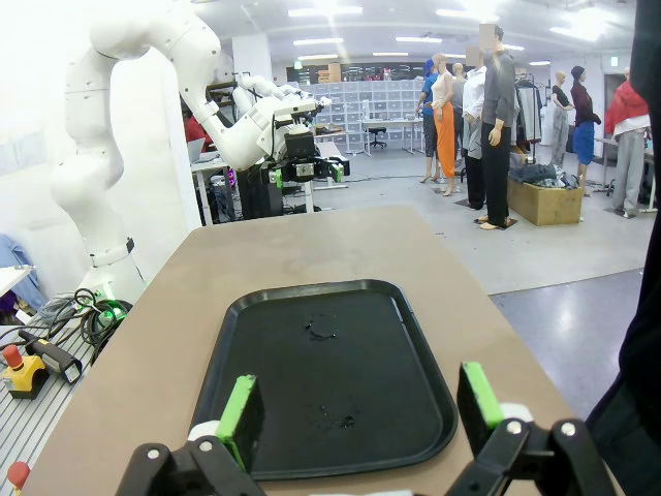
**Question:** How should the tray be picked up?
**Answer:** Grip it firmly by the raised rim and keep it level while lifting.

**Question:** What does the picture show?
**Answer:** A robot gripper is over a black tray on a brown table, with a white robot arm and clothed mannequins in the room behind.

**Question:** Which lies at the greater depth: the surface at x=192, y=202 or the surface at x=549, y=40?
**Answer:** The surface at x=549, y=40

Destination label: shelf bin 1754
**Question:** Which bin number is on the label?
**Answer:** Bin 1754

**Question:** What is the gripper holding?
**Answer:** Nothing; it's open and empty.

